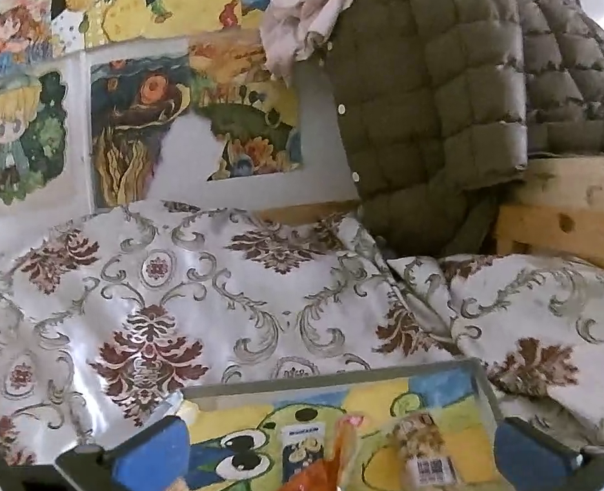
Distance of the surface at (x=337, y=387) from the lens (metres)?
Roughly 0.522 metres

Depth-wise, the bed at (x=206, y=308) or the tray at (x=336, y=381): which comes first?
The tray

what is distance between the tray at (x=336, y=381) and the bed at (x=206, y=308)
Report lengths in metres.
Roughly 0.248 metres

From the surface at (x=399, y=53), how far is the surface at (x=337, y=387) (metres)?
Roughly 0.589 metres

